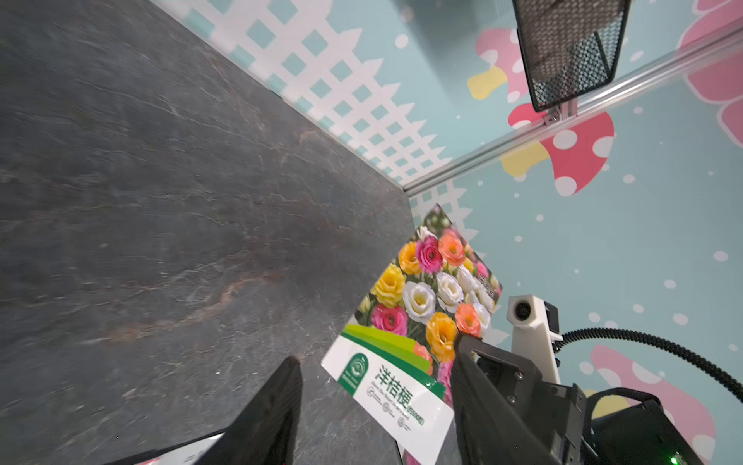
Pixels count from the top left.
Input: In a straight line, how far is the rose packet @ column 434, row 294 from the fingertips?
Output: Close to 0.164m.
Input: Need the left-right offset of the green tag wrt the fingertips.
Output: Looks like 0.013m to the left.
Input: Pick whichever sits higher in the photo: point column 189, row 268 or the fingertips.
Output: Point column 189, row 268 is higher in the photo.
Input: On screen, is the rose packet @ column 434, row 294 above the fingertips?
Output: Yes.
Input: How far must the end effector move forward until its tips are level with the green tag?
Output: Around 0.071m to go.
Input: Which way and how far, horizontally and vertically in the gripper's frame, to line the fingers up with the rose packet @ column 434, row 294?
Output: It's 0.058m to the right and 0.079m down in the gripper's frame.
